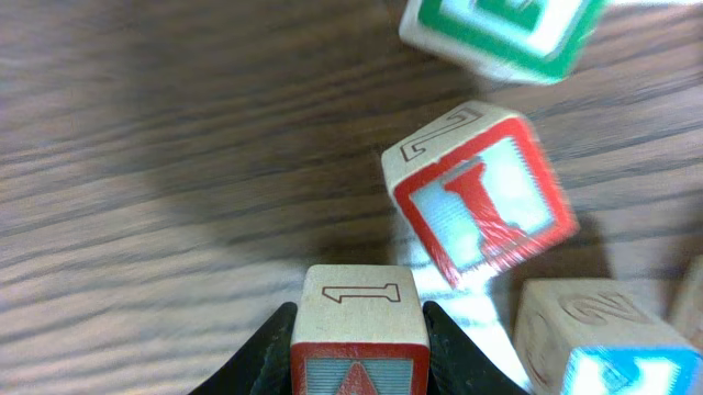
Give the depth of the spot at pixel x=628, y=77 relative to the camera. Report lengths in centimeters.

9.2 cm

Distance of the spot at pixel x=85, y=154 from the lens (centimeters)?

10.2 cm

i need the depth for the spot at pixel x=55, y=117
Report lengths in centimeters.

9.9 cm

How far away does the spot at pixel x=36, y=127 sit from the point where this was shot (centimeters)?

10.0 cm

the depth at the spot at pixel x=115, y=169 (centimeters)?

10.4 cm

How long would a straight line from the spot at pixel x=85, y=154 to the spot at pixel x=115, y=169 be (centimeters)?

0.9 cm

